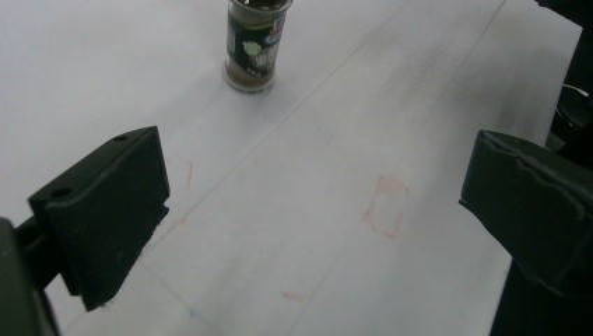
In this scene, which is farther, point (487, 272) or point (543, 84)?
point (543, 84)

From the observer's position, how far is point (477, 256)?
22.2 cm

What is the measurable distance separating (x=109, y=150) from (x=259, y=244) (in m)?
0.13

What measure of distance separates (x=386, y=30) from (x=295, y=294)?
0.918 feet

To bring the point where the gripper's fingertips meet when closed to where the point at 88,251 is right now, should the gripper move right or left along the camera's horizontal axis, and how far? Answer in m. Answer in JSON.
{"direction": "left", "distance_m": 0.044}

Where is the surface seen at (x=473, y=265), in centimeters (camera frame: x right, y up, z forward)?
(12.8, -7.0, 21.8)

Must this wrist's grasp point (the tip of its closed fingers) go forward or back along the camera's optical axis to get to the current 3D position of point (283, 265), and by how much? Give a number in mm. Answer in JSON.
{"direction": "forward", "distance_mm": 80}

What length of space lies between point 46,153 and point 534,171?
0.789 feet

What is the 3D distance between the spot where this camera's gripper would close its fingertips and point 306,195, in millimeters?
108

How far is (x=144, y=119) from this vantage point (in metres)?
0.21

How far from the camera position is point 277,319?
0.568 ft

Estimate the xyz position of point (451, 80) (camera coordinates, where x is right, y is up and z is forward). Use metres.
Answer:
(0.157, 0.089, 0.307)

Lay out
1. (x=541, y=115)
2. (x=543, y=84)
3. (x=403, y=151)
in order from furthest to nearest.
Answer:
(x=543, y=84), (x=541, y=115), (x=403, y=151)

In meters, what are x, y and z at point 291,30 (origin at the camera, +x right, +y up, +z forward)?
(-0.005, 0.131, 0.288)

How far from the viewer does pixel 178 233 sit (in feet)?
0.60

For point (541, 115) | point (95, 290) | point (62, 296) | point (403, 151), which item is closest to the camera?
point (95, 290)

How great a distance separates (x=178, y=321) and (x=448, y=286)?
17.3cm

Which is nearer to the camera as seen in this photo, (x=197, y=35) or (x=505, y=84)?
(x=197, y=35)

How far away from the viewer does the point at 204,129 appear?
0.717 ft

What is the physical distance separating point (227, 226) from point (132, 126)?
9.6cm

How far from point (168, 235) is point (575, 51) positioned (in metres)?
0.53

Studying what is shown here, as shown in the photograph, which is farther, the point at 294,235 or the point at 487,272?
the point at 487,272

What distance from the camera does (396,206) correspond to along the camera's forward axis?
0.739 ft

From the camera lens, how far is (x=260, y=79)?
0.23 metres

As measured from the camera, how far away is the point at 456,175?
0.828ft

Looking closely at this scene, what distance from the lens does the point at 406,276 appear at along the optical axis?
0.20 meters

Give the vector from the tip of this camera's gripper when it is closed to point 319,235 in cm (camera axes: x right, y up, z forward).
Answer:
(1.0, -4.9, 9.4)
